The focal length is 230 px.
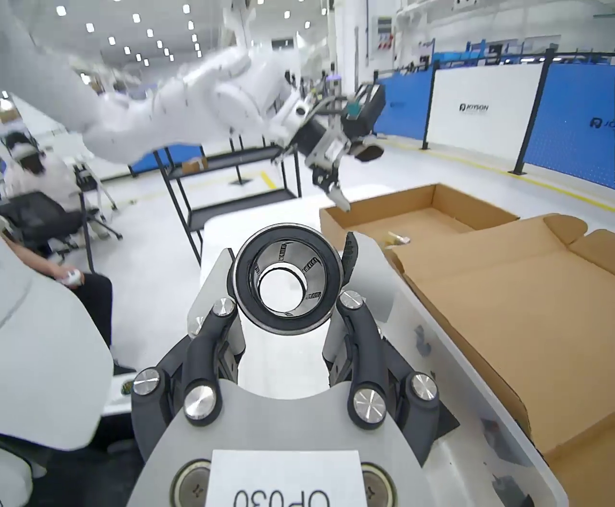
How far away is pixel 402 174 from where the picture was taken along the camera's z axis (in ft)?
8.479

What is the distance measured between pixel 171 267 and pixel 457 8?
5678 mm

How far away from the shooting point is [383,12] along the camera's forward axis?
3.545 m

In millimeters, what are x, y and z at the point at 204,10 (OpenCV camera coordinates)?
(-1505, -3973, 3581)

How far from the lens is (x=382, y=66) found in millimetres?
3933

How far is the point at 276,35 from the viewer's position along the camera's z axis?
4364mm

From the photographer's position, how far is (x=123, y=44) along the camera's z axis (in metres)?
3.526

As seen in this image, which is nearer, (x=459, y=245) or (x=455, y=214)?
(x=459, y=245)

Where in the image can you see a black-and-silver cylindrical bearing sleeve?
(331, 282)

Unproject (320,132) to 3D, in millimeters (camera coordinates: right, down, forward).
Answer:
(37, -181, 358)

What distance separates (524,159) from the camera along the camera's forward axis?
2.009 metres

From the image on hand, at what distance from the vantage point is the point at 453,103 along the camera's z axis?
2589 mm

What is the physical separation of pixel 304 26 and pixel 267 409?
20.218ft

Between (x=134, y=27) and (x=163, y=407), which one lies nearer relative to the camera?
(x=163, y=407)

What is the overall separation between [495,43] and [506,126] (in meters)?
2.232

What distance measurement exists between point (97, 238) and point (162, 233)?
0.727 meters

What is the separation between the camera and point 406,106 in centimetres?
328.8

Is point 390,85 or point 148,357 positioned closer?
point 148,357
